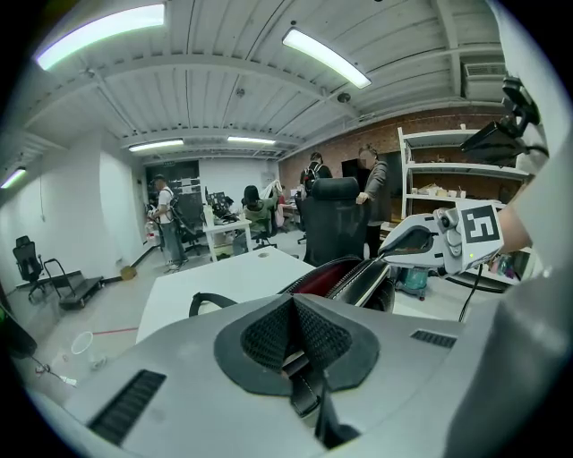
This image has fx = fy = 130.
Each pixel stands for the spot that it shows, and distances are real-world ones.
Going straight from point (x=239, y=150) to point (x=229, y=255) covers 3.42 metres.
The range from the camera to point (x=223, y=118) is 2.17 metres.
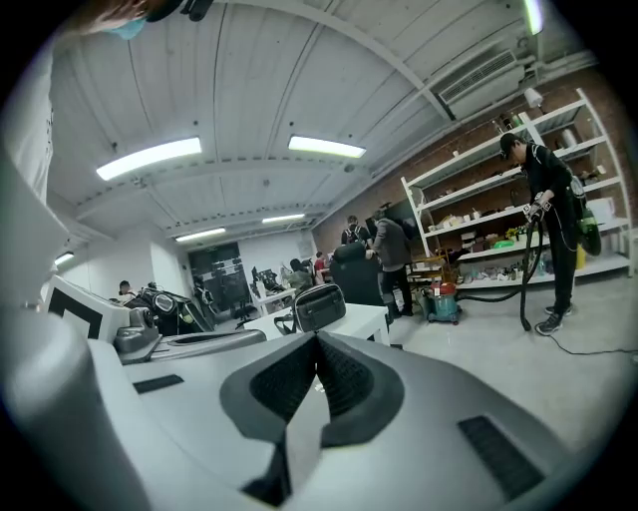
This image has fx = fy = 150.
Going straight from point (x=411, y=203) to point (x=301, y=269) covers 2.15 metres.
The range from the camera to point (x=301, y=269) is 2.71 metres.
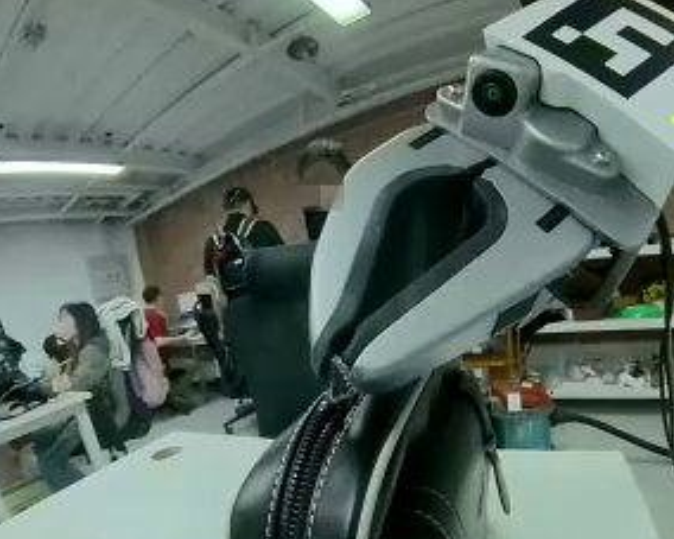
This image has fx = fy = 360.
Going straight from point (x=601, y=219) to point (x=278, y=105) covers 3.76 metres.
The range from the camera to point (x=601, y=219) is 0.12 metres.
